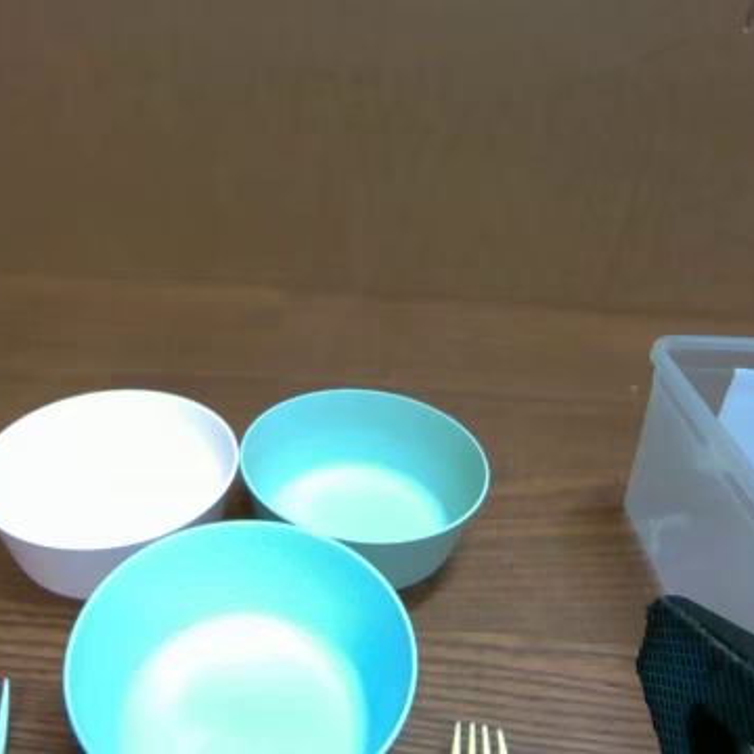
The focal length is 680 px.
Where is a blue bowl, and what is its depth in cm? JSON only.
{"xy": [239, 652], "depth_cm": 27.8}
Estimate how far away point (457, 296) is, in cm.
61.7
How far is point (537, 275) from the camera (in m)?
0.601
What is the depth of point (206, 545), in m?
0.279
